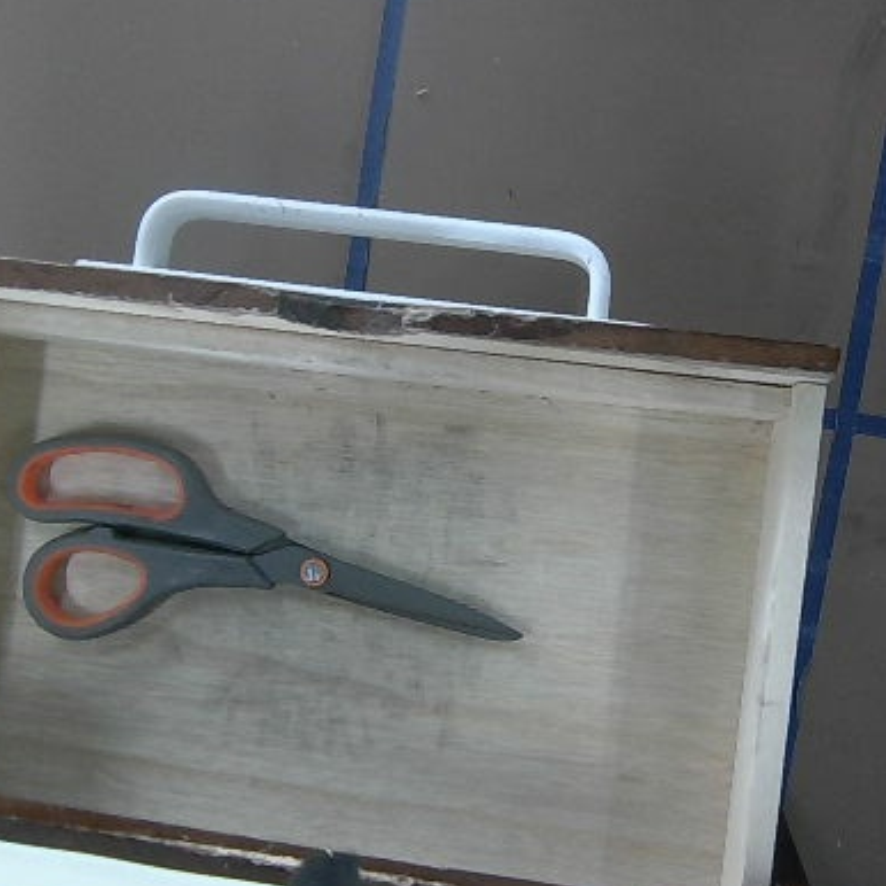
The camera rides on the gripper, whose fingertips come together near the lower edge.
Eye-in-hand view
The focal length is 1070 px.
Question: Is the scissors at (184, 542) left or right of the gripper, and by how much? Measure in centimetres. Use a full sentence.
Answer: The off-center distance of the scissors at (184, 542) from the gripper centerline is 17.0 centimetres left.

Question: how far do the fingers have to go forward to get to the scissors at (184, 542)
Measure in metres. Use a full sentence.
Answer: For the fingertips to be even with the scissors at (184, 542), the arm must advance 0.241 metres.

